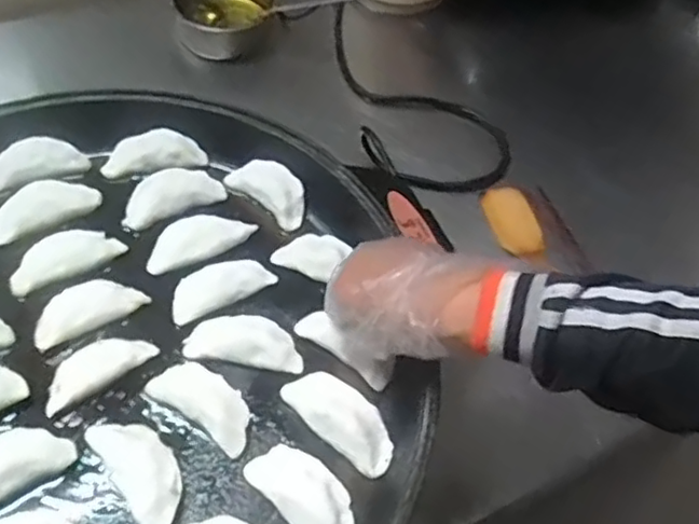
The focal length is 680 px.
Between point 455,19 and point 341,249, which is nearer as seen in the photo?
point 341,249

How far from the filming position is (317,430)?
0.53 metres

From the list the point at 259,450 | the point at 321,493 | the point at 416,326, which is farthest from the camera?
the point at 259,450

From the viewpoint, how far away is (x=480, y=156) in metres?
0.82

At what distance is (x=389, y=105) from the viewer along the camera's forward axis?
0.83 m

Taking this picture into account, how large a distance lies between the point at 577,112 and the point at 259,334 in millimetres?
770

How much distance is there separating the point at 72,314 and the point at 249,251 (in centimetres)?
16.4

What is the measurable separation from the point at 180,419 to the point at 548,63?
803mm

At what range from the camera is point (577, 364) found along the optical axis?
0.41 meters

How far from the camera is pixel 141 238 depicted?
62.8 cm

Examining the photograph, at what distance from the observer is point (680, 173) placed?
1.15 metres

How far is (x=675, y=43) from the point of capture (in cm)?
98.9

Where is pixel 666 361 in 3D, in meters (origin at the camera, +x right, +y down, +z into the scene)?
(0.171, 0.053, 0.380)

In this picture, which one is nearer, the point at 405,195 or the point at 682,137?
the point at 405,195

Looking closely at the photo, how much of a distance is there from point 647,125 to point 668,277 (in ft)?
0.97

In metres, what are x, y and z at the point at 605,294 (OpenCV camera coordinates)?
(0.152, 0.018, 0.412)

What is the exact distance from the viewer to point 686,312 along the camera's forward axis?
388mm

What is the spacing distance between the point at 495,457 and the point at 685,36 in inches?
27.90

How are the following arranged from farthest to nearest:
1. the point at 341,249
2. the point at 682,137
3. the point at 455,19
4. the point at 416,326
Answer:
the point at 682,137, the point at 455,19, the point at 341,249, the point at 416,326

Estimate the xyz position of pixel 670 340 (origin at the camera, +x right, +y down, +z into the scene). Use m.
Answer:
(0.175, 0.042, 0.384)

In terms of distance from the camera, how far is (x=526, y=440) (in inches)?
24.27

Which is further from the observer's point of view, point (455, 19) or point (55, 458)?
point (455, 19)

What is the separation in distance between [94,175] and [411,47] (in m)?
0.54
